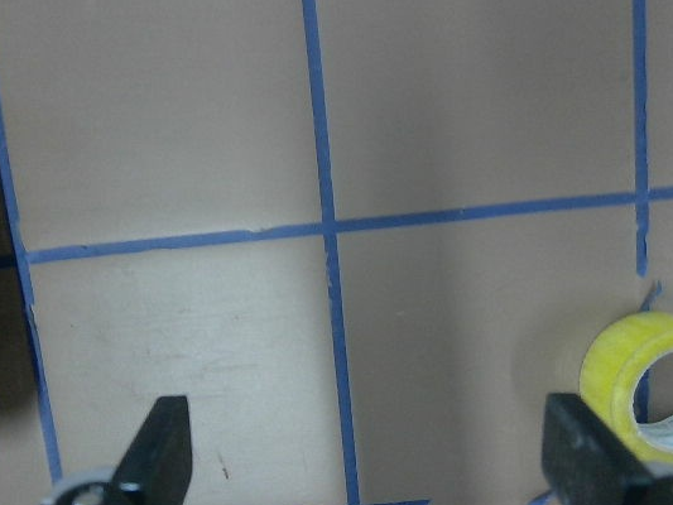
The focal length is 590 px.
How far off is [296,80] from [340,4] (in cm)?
6.2

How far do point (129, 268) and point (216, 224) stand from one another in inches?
2.97

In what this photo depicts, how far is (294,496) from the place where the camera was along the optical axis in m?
0.476

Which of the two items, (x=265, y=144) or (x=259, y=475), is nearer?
(x=265, y=144)

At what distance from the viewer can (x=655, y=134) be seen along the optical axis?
44.8cm

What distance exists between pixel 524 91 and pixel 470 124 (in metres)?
0.046

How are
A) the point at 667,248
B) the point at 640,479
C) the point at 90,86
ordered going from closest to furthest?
1. the point at 640,479
2. the point at 90,86
3. the point at 667,248

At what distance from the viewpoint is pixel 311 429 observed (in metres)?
0.469

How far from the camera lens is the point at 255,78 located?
1.424 ft

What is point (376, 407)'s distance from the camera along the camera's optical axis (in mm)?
468

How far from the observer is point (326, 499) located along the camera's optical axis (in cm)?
47.6

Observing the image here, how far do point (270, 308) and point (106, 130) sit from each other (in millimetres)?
180

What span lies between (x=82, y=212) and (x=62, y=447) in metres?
0.190

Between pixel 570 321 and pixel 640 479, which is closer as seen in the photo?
pixel 640 479

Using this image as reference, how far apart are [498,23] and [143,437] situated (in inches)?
16.01

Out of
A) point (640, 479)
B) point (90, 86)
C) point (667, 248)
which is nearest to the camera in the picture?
point (640, 479)

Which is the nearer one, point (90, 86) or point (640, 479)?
point (640, 479)

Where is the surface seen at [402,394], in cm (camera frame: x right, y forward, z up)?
(5.2, 46.7, -11.3)

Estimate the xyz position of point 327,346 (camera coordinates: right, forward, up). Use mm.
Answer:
(-7, 461, -74)

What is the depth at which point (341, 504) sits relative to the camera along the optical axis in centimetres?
47.7

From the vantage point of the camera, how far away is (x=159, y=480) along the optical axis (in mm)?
116

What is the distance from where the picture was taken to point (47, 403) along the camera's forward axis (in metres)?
0.459

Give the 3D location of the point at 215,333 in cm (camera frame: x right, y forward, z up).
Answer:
(-9.4, 45.7, -6.3)
